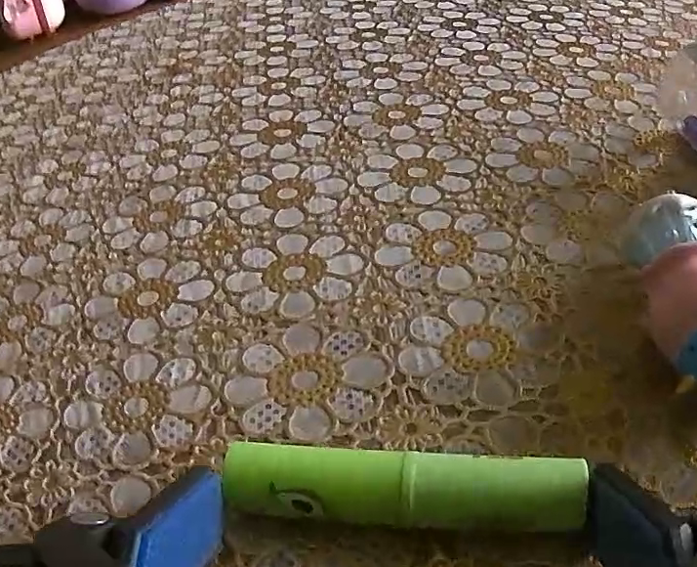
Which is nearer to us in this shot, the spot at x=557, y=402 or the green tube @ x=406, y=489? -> green tube @ x=406, y=489
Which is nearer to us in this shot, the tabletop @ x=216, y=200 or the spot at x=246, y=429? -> spot at x=246, y=429
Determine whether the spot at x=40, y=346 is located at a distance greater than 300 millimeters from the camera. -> No.
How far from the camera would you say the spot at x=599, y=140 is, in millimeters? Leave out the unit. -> 275
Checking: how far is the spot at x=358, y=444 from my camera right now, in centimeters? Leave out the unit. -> 18.0
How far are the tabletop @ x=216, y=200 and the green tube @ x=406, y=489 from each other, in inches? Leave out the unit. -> 6.1
